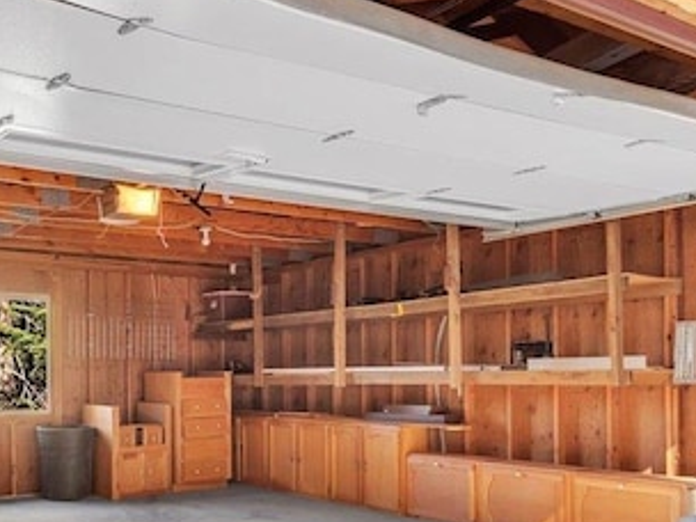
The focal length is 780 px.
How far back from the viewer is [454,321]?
262 inches

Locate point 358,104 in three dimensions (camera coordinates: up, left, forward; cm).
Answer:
(55, -2, 295)

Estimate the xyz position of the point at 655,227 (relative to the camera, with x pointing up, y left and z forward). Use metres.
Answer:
(0.19, -2.10, 6.10)

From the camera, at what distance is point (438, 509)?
647 centimetres

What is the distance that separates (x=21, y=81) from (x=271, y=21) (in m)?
0.99

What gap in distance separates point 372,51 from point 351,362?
20.4 ft

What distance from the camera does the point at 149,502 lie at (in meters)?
7.15

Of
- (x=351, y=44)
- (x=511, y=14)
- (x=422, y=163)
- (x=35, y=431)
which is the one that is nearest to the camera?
(x=351, y=44)

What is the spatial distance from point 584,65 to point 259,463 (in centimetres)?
614

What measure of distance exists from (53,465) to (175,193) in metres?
3.48

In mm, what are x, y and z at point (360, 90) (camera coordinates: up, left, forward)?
(564, -24, 2800)

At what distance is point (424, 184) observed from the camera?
4.35 m

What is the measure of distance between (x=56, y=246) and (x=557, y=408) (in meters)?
4.75

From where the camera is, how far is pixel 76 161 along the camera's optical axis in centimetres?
360

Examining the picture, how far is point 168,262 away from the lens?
862 centimetres

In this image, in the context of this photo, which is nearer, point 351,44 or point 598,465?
point 351,44

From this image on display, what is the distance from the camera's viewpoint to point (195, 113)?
293 centimetres

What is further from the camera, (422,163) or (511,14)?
(422,163)

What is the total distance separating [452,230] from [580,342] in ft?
4.30

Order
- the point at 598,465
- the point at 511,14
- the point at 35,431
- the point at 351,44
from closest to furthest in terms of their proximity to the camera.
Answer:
the point at 351,44 → the point at 511,14 → the point at 598,465 → the point at 35,431

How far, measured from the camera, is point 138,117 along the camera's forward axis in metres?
2.94

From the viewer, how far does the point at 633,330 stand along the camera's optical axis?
608 centimetres

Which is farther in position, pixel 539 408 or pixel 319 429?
pixel 319 429
